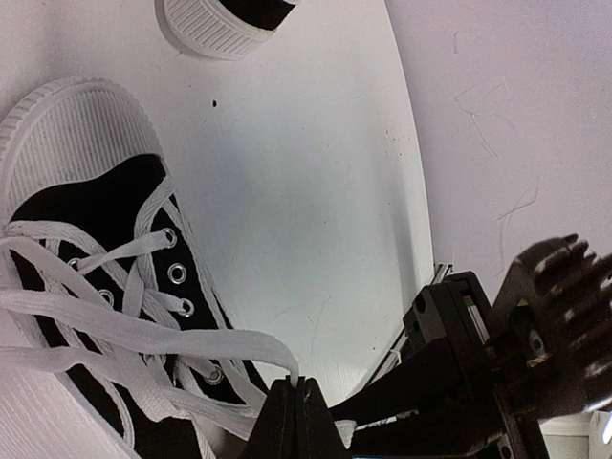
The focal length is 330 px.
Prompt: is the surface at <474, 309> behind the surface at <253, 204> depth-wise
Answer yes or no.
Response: no

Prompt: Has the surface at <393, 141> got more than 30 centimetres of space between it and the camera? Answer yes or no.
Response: yes

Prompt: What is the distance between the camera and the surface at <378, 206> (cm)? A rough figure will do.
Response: 41

